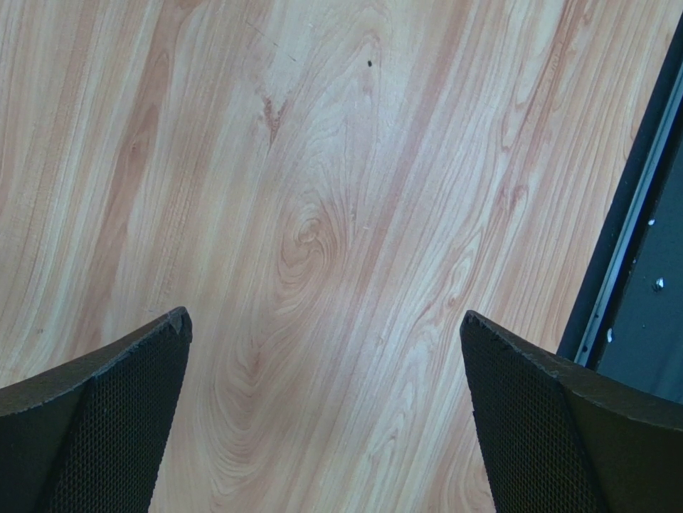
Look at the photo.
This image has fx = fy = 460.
Need depth of point 104,206 from the camera. Measure in m. 0.239 meters.
Point 267,74 or point 466,488, farther from camera? Point 466,488.
Give me the depth of point 431,249. Measure in m. 0.266 meters.
Check whether the distance from the camera to point 437,122 is below 0.6 meters. True or false? True.
